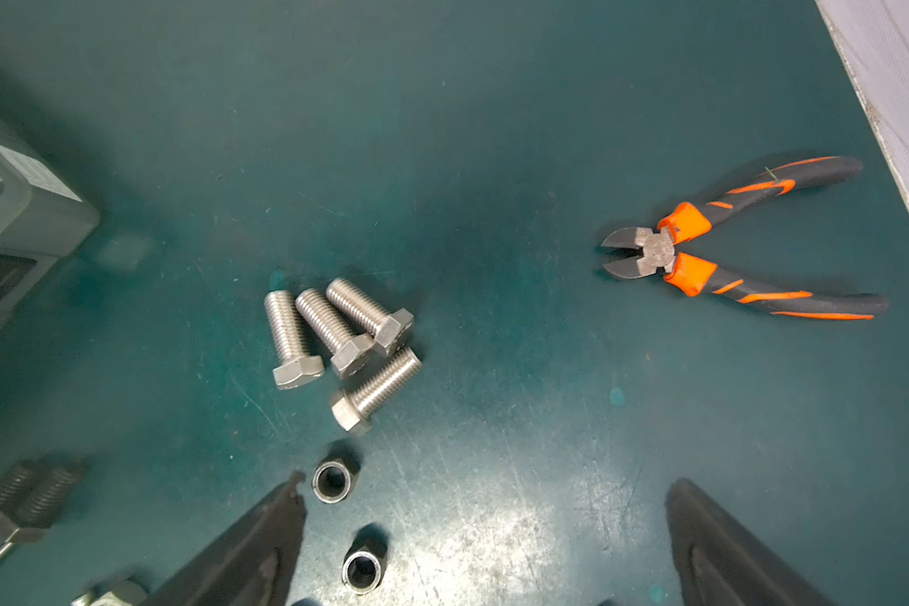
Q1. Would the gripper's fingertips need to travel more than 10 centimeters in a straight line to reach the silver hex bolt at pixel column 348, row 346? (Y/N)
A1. Y.

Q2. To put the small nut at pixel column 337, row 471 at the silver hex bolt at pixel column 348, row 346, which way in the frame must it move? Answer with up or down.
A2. Up.

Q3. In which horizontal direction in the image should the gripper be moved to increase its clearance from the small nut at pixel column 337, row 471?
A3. Right.

